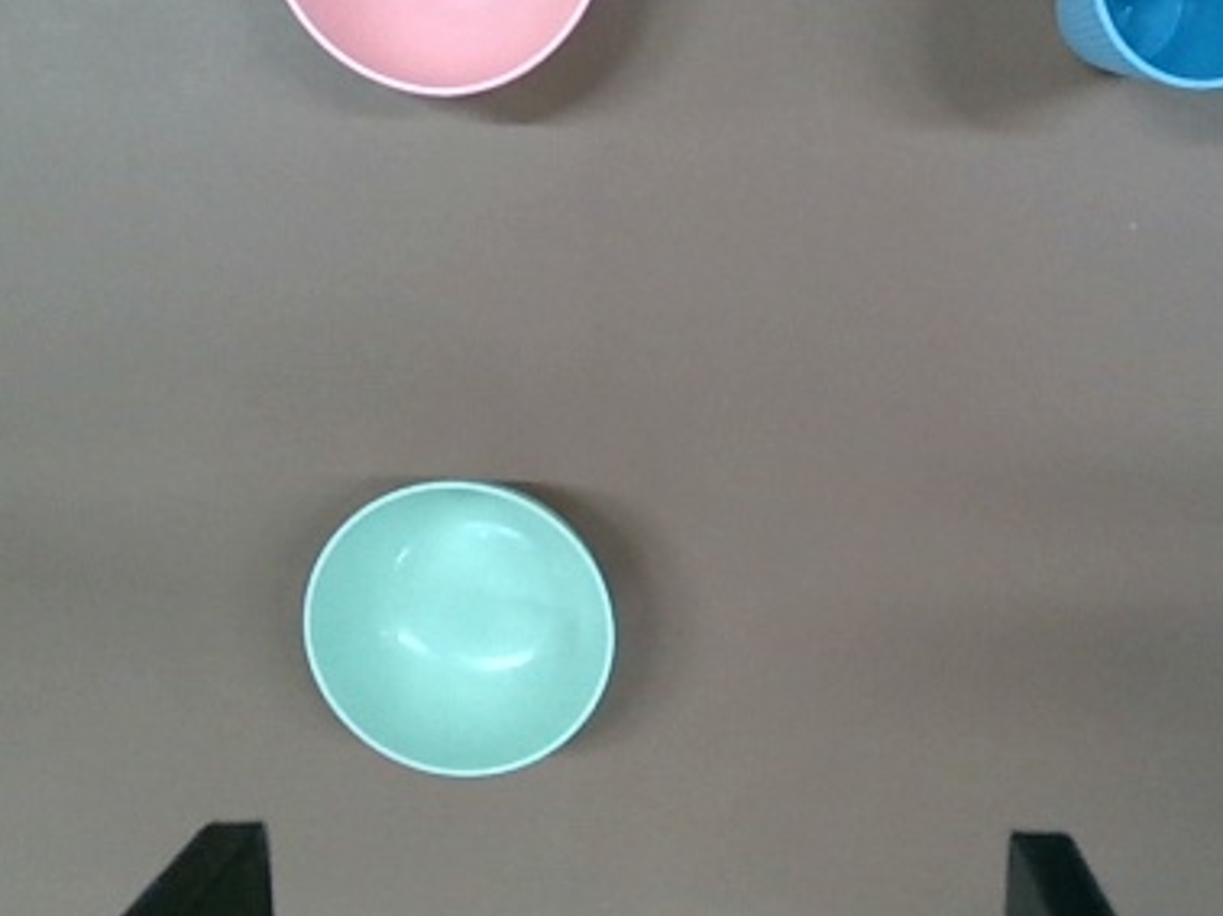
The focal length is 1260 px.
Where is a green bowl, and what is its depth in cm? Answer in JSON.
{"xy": [461, 626], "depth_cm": 59.0}
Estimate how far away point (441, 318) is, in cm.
57.0
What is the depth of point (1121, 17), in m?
0.544
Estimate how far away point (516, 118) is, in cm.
55.3
